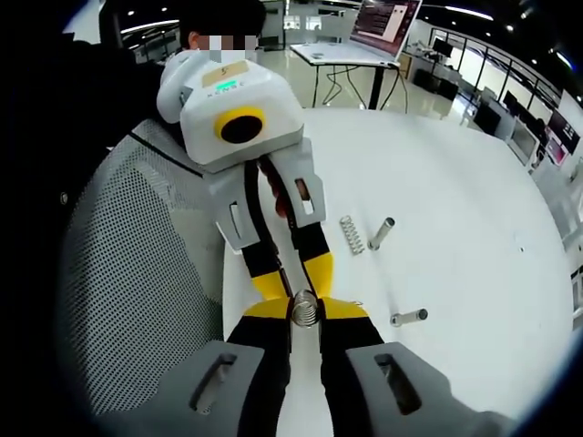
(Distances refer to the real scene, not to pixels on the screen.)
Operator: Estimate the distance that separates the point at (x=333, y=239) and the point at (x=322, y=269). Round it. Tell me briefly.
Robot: About 12 cm.
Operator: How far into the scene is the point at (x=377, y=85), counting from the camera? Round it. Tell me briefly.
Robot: The point at (x=377, y=85) sits about 61 cm away.
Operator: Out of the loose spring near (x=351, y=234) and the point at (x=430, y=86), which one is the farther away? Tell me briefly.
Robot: My answer is the point at (x=430, y=86).
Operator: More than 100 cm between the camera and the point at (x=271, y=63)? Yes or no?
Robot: yes
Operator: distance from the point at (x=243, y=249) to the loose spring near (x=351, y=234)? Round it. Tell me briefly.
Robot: I'd say 15 cm.
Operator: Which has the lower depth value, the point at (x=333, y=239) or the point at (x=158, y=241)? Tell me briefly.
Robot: The nearer one is the point at (x=158, y=241).
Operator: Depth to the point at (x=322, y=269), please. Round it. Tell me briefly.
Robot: 13 cm.
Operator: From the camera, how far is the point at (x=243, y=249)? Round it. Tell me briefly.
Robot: Around 13 cm.
